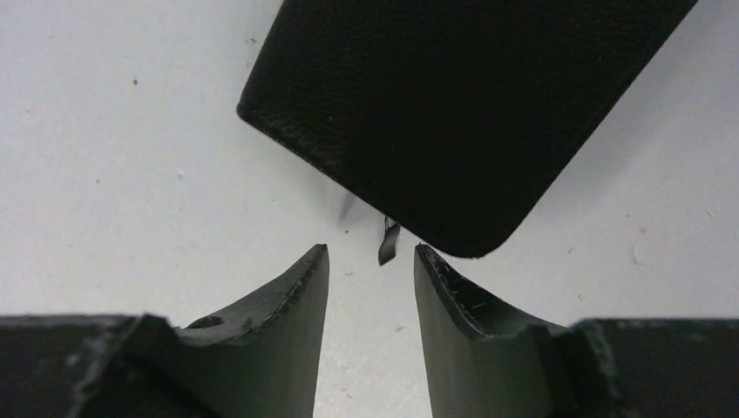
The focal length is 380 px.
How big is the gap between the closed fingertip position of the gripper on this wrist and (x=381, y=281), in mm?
23

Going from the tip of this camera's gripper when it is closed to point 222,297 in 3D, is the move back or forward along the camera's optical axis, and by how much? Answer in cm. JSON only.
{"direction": "forward", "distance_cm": 2.3}

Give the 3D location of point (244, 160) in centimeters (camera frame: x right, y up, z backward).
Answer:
(-5.3, 2.1, -15.4)

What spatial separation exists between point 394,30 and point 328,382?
0.521 ft

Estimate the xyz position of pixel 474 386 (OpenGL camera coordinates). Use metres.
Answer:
(0.017, -0.029, -0.062)

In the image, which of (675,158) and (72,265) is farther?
(72,265)

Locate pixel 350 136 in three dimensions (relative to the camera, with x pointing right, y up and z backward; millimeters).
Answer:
(-7, 25, -125)

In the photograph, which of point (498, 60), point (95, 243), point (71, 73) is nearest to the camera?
point (498, 60)

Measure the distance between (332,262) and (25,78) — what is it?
14.2 cm

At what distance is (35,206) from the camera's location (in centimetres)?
16.2

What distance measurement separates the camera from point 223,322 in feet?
0.242

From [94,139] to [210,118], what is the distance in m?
0.051

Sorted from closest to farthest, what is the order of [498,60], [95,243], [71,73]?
1. [498,60]
2. [71,73]
3. [95,243]

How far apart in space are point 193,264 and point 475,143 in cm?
13.2

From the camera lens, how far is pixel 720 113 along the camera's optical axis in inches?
5.60

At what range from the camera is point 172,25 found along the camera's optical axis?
140mm

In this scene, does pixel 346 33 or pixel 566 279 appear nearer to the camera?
pixel 346 33

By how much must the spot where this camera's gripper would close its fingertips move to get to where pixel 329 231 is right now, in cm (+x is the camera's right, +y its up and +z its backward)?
(-1.8, 0.8, -1.2)

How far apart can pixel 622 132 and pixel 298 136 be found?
0.125 meters

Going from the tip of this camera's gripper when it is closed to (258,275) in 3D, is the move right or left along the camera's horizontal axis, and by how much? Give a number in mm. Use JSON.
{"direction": "left", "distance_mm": 51}

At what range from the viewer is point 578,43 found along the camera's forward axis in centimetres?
10.8

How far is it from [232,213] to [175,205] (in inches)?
0.97

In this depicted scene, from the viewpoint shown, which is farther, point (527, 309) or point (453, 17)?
point (527, 309)

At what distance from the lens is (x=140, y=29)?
0.141 m

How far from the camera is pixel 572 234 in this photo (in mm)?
158

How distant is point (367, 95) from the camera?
0.398 ft

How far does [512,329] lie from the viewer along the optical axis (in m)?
0.068
